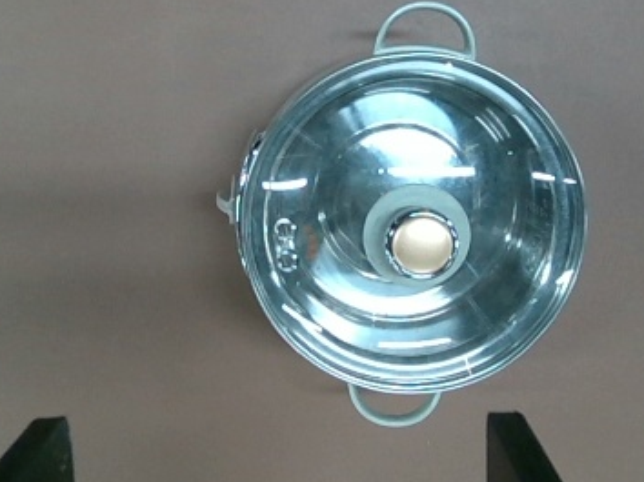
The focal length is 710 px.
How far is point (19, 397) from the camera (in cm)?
64.0
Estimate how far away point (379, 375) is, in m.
0.511
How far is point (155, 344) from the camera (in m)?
0.634
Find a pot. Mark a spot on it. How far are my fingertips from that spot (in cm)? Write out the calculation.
Where the fingertips would meet: at (280, 426), depth ≈ 16.4 cm
Pot: at (404, 204), depth ≈ 45.3 cm
Ahead = object depth - fingertip depth = 45.3 - 16.4 = 28.9 cm
Right of the fingertips ≈ 6.1 cm
Down from the fingertips ≈ -3.8 cm
Total distance = √(ahead² + right² + down²) = √(28.9² + 6.1² + (-3.8)²) = 29.8 cm
